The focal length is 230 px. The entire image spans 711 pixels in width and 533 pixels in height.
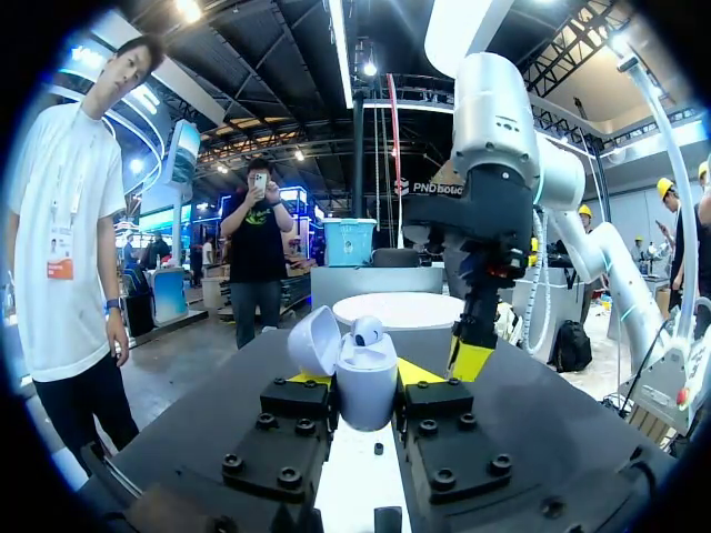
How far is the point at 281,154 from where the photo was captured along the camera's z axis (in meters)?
5.429

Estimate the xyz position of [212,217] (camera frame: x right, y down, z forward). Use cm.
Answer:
(-408.3, -145.7, 514.0)

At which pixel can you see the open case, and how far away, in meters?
(368, 365), 0.086 meters

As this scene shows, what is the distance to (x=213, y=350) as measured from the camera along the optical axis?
188.0 centimetres

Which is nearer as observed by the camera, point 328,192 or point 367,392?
point 367,392

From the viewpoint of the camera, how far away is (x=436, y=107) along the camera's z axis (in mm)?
2627

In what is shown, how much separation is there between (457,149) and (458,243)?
0.306 feet

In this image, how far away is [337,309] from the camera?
1.033 metres

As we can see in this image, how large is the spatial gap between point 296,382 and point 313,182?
664.5 centimetres

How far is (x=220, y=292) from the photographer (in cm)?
323.4

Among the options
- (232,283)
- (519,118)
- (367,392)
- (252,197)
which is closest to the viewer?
(367,392)

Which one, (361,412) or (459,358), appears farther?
(459,358)

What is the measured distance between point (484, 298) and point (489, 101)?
0.606ft

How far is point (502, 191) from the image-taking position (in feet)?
0.526

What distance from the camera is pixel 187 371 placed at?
4.521ft

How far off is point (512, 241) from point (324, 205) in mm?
6370

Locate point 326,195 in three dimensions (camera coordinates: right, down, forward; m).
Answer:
(-1.101, -2.079, 6.124)

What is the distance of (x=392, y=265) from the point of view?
1.399m
